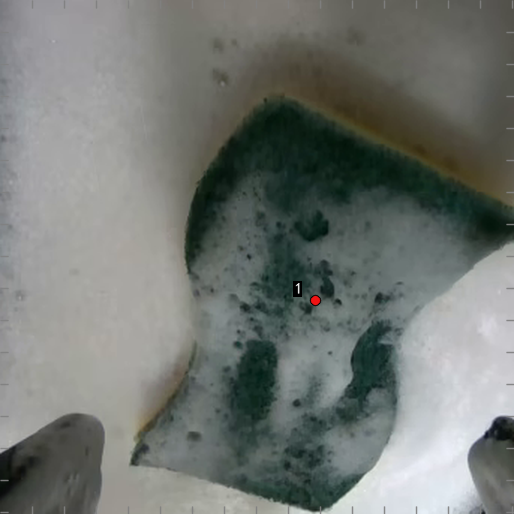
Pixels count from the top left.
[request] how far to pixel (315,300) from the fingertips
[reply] Around 4.2 cm to pixel (315,300).
